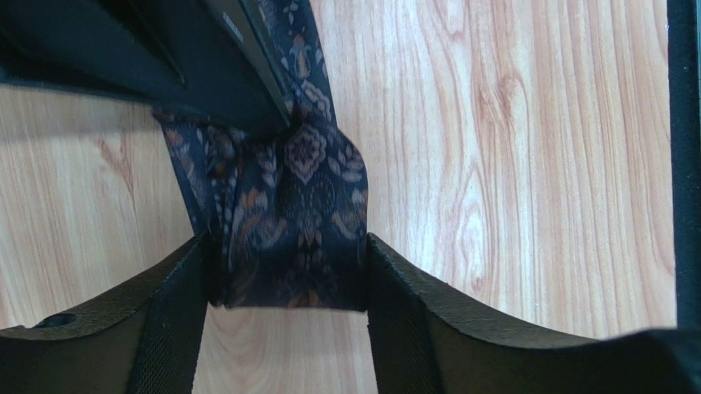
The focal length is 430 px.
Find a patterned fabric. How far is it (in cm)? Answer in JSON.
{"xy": [273, 189], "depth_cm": 13.5}
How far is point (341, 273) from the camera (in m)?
0.135
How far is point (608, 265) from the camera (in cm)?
16.0
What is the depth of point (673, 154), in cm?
15.6
